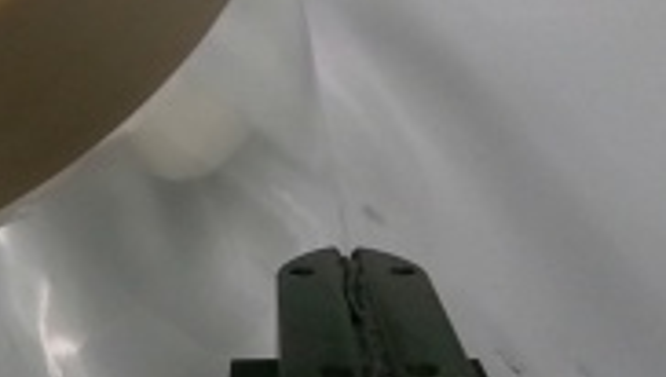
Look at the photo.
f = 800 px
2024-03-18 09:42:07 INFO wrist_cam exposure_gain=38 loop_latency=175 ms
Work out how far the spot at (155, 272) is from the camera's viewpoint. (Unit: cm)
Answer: The spot at (155, 272) sits about 12.7 centimeters away.
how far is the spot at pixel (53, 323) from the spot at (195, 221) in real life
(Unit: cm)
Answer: Close to 2.9 centimeters.
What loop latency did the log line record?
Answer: The log line recorded a loop latency of 175 ms.
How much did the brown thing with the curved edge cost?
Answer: I can't tell what it cost from a photo.
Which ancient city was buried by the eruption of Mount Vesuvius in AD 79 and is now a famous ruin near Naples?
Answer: Pompeii
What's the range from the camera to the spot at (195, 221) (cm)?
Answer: 13.2 centimeters, roughly.
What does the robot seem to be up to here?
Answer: It seems to be moving its gripper over a pale, shiny surface, though the exact task isn't clear.
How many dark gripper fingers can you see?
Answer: Two
